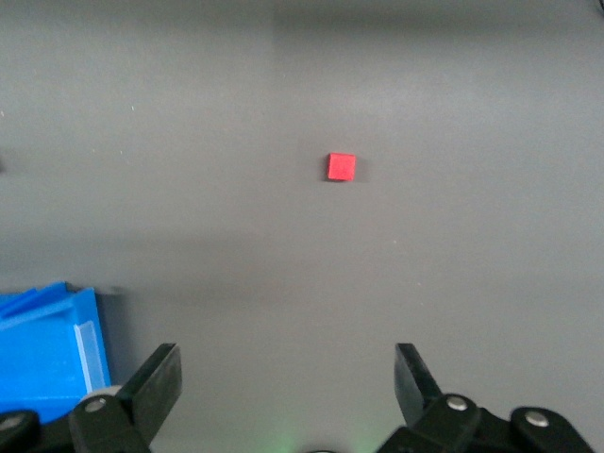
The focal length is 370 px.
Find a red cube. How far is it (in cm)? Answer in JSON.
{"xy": [341, 170], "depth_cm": 54.4}
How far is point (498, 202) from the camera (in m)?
0.582
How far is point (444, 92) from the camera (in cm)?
54.3
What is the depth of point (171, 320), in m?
0.635
